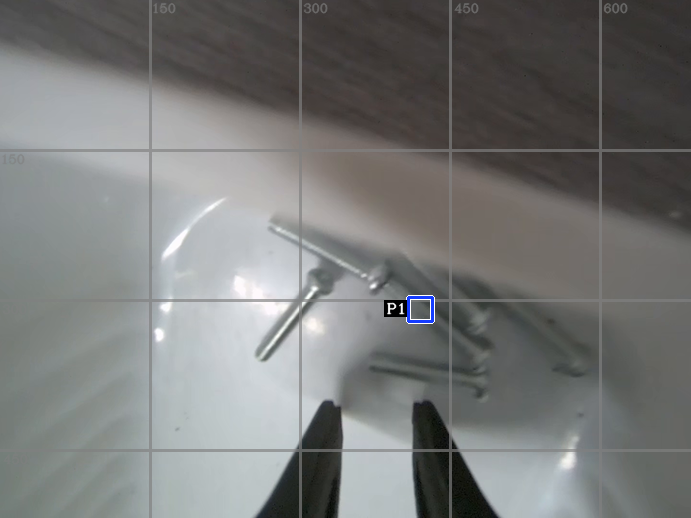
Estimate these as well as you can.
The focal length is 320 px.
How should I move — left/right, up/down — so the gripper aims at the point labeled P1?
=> 0.9 cm right and 3.0 cm up.
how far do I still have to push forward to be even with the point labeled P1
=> 0.9 cm in the pointing direction.
